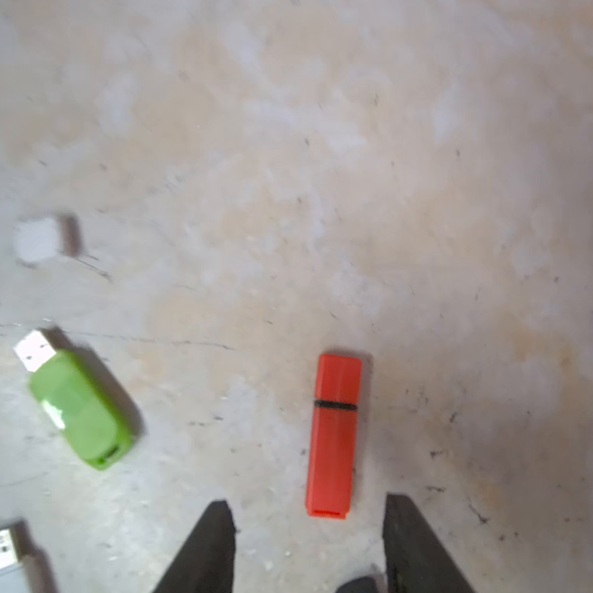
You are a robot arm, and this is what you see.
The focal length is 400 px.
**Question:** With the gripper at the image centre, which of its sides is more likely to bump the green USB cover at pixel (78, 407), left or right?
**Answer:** left

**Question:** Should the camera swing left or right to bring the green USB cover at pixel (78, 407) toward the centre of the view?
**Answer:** left

